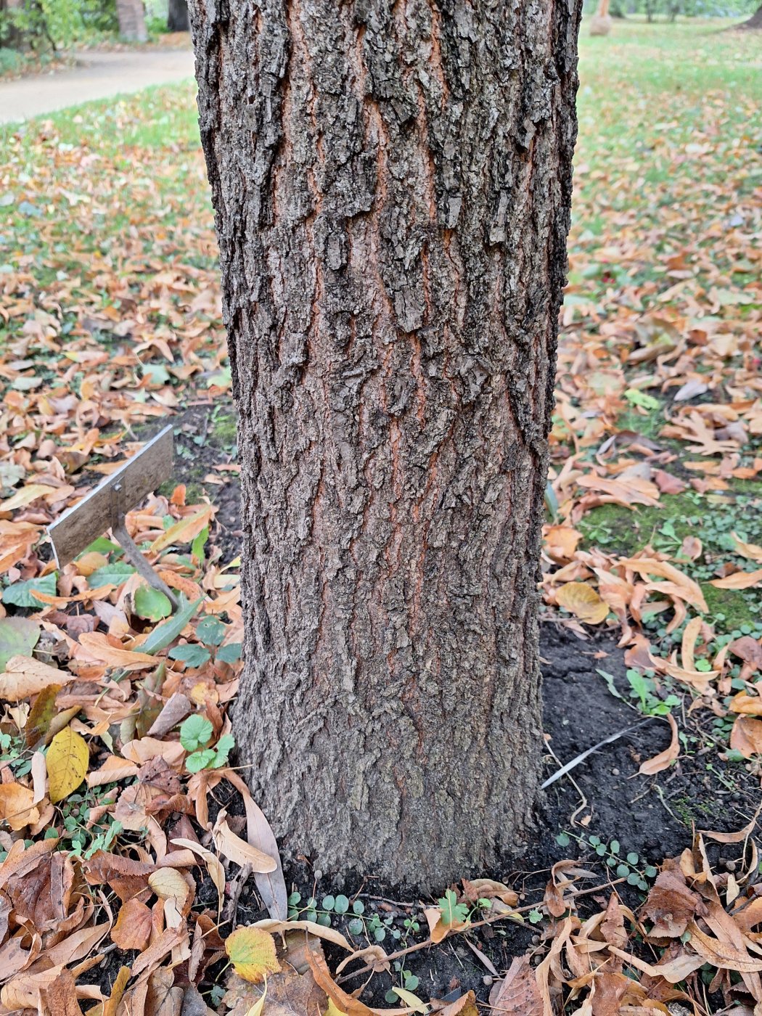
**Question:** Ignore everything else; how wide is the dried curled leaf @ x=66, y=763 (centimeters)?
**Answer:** 3.9 centimeters

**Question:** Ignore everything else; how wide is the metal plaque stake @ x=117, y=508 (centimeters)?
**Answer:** 17.0 centimeters

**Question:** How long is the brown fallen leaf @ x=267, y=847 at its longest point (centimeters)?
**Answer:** 13.9 centimeters

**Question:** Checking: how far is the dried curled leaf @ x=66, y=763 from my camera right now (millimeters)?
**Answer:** 888 millimeters

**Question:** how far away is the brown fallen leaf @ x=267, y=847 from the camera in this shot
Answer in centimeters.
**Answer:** 84.7 centimeters

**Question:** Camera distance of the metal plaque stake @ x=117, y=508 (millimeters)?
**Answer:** 928 millimeters

